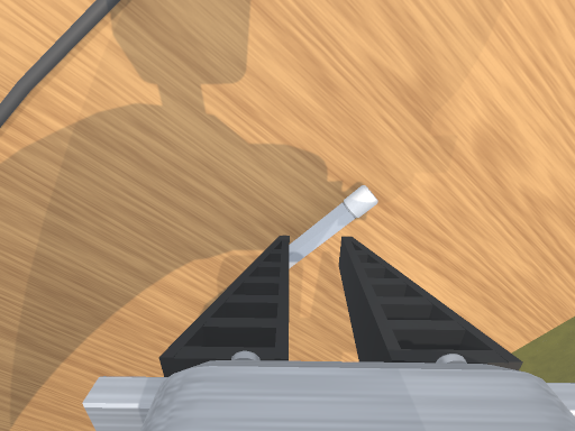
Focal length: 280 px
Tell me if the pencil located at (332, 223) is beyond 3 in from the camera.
Yes
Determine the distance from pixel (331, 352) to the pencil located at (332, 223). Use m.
Going straight from pixel (331, 352) to the pencil located at (332, 223) covers 0.102 m.
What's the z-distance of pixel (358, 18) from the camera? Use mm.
The camera is separated from pixel (358, 18) by 102 mm.
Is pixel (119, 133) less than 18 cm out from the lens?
Yes
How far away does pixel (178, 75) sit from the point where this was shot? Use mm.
Seen from the camera, pixel (178, 75) lies at a depth of 110 mm.
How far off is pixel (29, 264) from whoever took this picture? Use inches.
Relative to the camera, pixel (29, 264) sits at a depth of 5.9 in.
